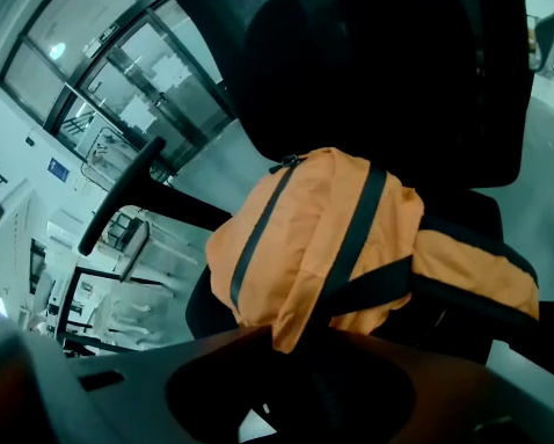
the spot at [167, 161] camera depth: 299.7 cm.
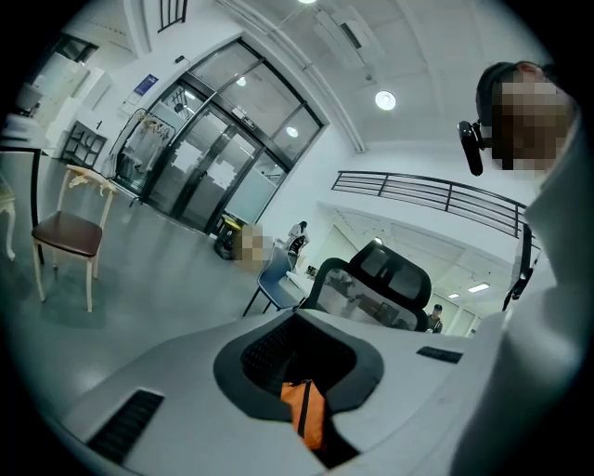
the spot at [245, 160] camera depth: 287.3 cm.
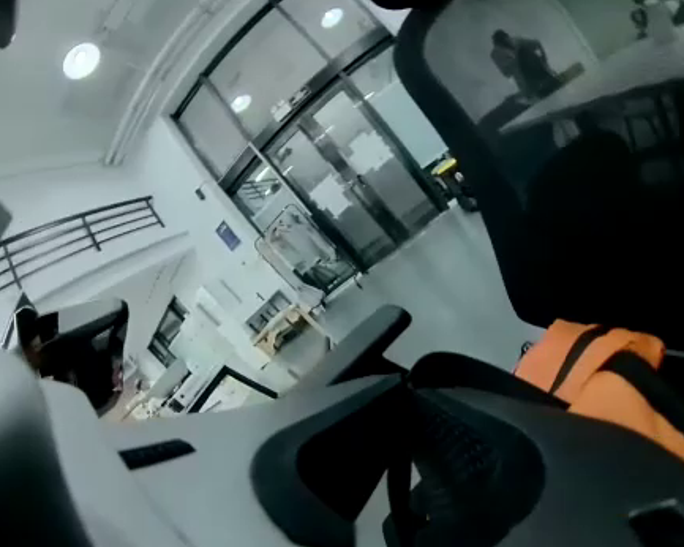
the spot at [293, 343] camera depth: 379.7 cm.
